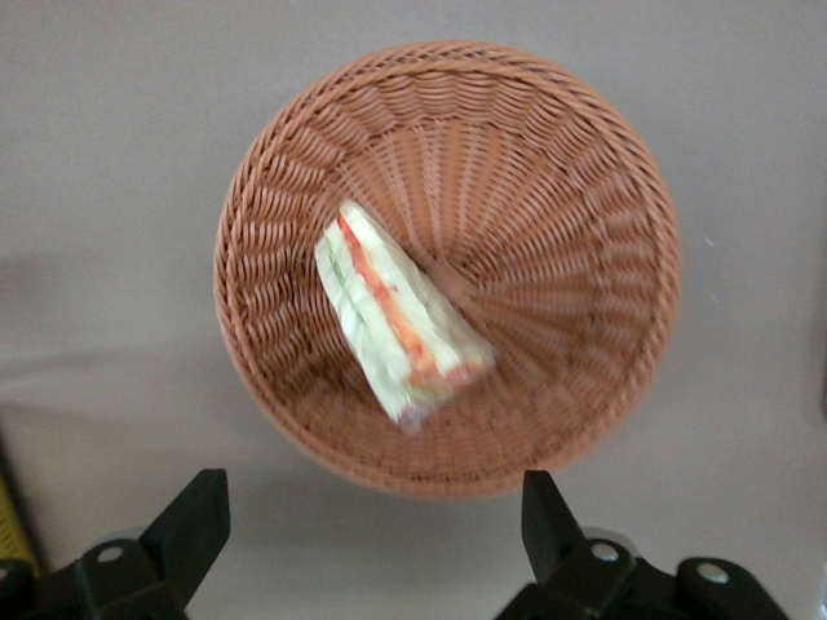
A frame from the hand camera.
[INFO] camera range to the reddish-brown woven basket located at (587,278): 35 cm.
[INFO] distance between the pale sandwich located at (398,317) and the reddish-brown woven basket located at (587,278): 15 cm.
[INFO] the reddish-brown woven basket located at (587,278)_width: 29 cm.
